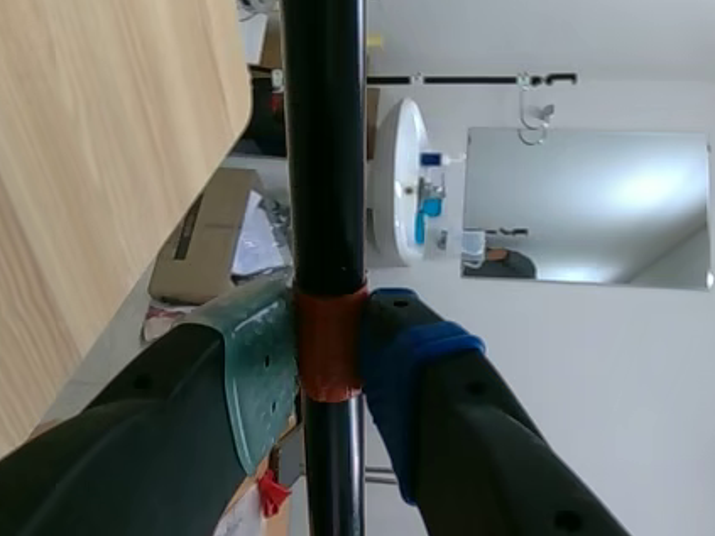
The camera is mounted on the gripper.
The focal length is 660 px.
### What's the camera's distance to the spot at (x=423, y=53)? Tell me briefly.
The distance from the camera to the spot at (x=423, y=53) is 99.4 inches.

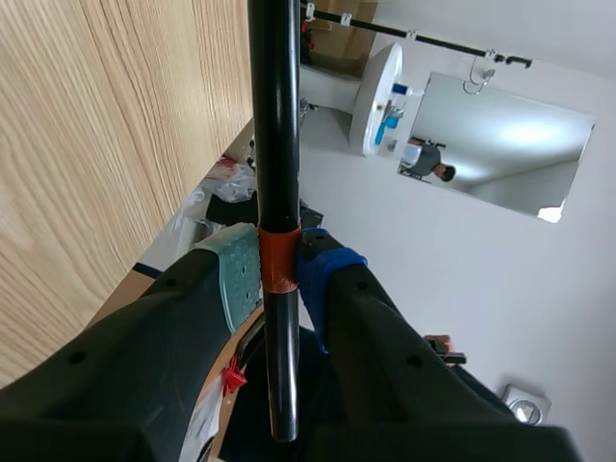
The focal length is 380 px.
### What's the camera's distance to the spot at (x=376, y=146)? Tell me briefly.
The distance from the camera to the spot at (x=376, y=146) is 85.4 inches.

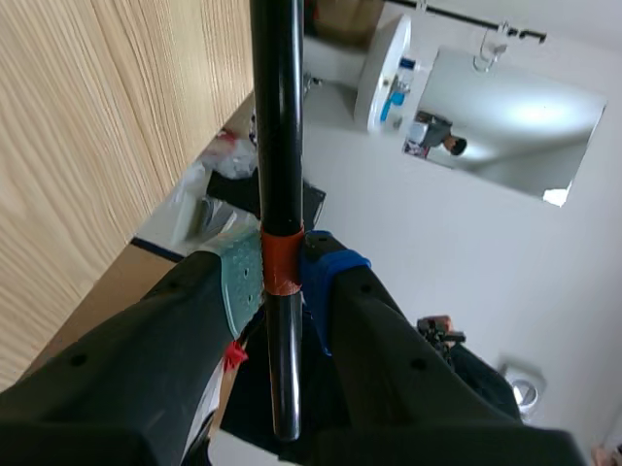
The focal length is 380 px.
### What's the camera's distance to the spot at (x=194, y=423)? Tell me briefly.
The distance from the camera to the spot at (x=194, y=423) is 23.0 inches.

